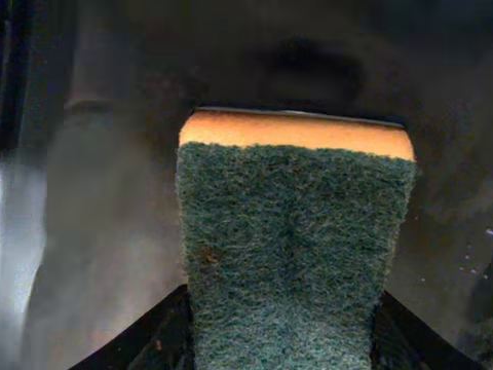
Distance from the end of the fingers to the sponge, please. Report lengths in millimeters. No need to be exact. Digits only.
30

